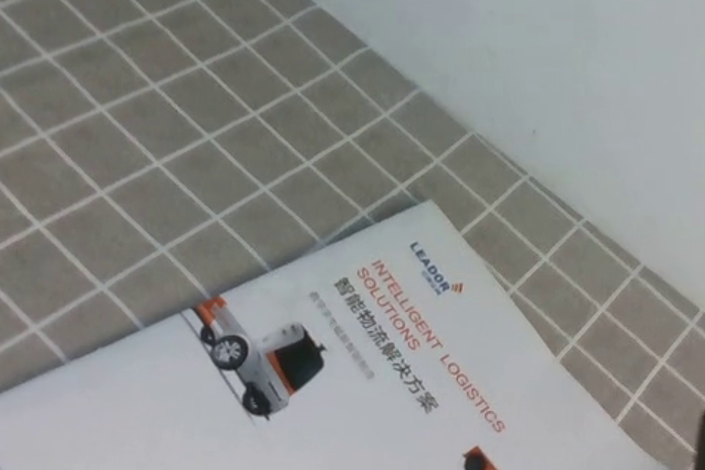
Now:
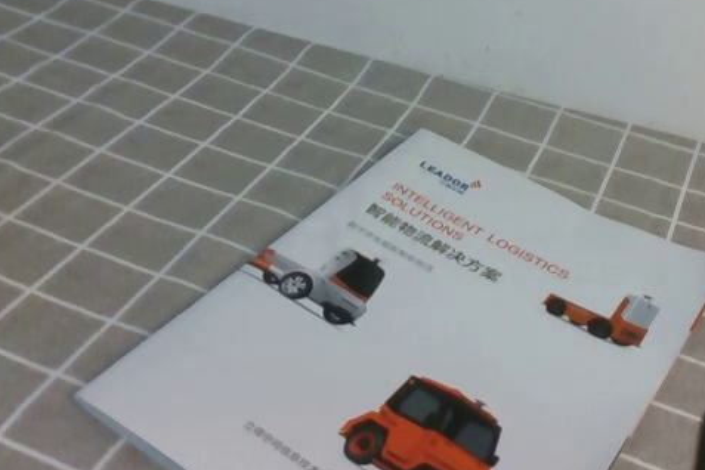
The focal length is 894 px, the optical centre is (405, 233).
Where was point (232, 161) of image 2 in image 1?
[229, 169]
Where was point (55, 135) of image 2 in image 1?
[63, 74]
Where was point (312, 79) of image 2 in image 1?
[349, 92]
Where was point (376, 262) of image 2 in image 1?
[320, 349]
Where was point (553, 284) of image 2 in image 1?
[483, 435]
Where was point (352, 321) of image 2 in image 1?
[268, 414]
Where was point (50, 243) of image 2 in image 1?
[10, 209]
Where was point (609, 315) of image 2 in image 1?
out of view
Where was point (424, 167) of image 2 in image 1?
[414, 250]
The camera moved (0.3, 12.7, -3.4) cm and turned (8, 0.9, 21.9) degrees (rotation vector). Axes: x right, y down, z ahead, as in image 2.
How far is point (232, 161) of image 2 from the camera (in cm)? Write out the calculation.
In image 1: (229, 169)
Lens distortion: small
Corrected for the turn = (229, 169) rotated by (-8, -0.9, -21.9) degrees = (226, 365)
Parallax in y = 365 - 161 = 204 px
Pixels from centre = 365 - 233 = 132 px
Depth = (focal length * move down - pixels from centre * move ahead) / parallax = (894 * 12.7 - 132 * (-3.4)) / 204 = (11353.8 - (-448.8)) / 204 = 11802.6 / 204 = 57.9 cm
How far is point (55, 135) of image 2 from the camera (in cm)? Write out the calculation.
In image 1: (63, 74)
Lens distortion: small
Corrected for the turn = (63, 74) rotated by (-8, -0.9, -21.9) degrees = (38, 338)
Parallax in y = 338 - 135 = 203 px
Pixels from centre = 338 - 233 = 105 px
Depth = (focal length * move down - pixels from centre * move ahead) / parallax = (894 * 12.7 - 105 * (-3.4)) / 203 = (11353.8 - (-357)) / 203 = 11710.8 / 203 = 57.7 cm
